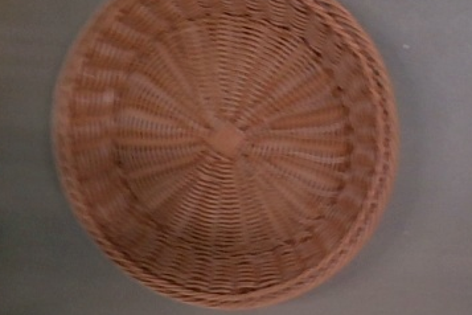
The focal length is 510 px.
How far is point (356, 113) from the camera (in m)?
0.44
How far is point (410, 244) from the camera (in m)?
0.49
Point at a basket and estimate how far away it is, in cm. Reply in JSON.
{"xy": [226, 129], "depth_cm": 46.8}
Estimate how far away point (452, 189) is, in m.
0.47
